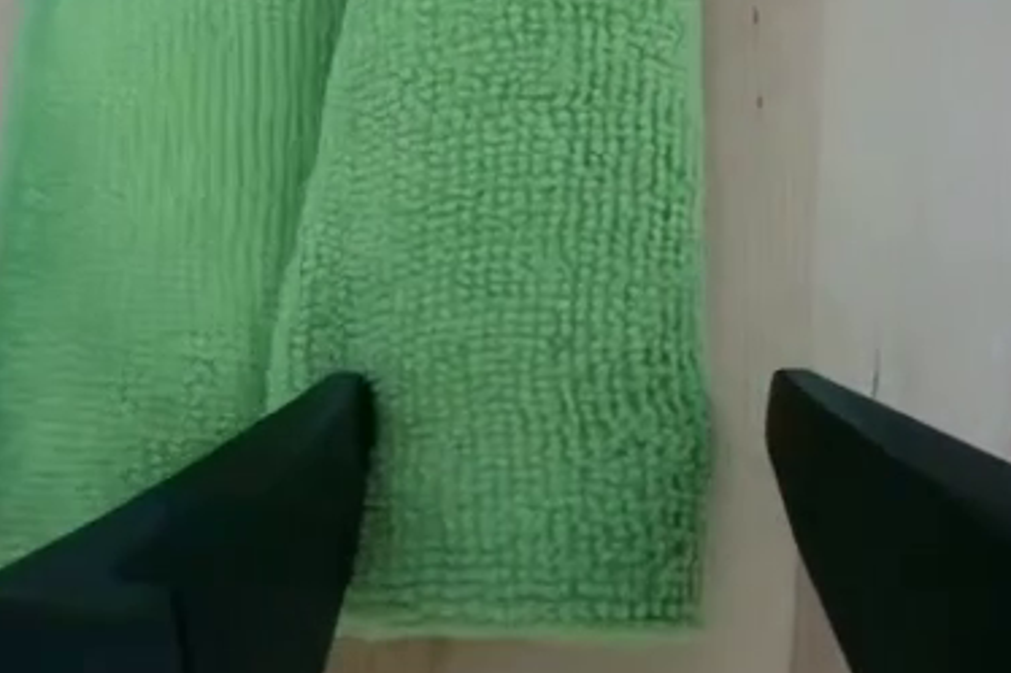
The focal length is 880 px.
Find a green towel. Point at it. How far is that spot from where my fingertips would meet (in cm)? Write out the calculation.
Where the fingertips would meet: at (561, 415), depth ≈ 11.0 cm
Green towel: at (355, 128), depth ≈ 11.6 cm
Forward = object depth - fingertip depth = 11.6 - 11.0 = 0.6 cm
Right of the fingertips ≈ -2.7 cm
Down from the fingertips ≈ -3.7 cm
Distance = √(forward² + right² + down²) = √(0.6² + (-2.7)² + (-3.7)²) = 4.6 cm
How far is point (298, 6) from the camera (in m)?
0.13
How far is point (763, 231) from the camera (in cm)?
12.6
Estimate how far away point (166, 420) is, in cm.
12.0
